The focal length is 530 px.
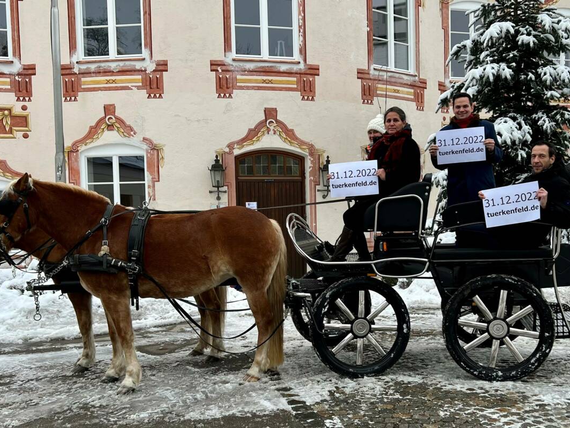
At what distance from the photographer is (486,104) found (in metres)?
9.04

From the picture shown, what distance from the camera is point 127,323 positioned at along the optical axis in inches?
163

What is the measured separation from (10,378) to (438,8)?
10.7 meters

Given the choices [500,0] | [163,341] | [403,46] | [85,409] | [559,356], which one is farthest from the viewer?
[403,46]

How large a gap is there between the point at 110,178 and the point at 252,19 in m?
3.91

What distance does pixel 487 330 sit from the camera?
4084 millimetres

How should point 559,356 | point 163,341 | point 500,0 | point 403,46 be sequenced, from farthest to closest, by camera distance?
point 403,46 > point 500,0 > point 163,341 > point 559,356

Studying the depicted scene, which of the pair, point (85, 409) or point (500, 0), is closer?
point (85, 409)

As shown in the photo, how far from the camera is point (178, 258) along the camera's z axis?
13.8 feet

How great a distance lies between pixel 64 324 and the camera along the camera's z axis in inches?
265

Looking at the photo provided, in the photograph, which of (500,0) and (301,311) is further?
(500,0)

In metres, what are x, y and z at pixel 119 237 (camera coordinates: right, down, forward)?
(-1.31, 0.18, 4.21)

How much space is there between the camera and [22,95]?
9296 millimetres

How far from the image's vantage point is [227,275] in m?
4.26

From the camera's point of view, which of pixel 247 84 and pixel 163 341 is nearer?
pixel 163 341

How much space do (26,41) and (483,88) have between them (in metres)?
7.88

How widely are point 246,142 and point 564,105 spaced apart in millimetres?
7306

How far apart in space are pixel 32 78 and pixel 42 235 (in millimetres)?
5864

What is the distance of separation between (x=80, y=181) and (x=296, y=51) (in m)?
4.55

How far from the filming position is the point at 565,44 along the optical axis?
8.41m

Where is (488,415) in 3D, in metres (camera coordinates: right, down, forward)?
(1.28, 1.27, 3.34)

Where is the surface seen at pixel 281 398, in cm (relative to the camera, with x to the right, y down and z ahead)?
(-3, 130, 374)

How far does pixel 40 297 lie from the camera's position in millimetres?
7281
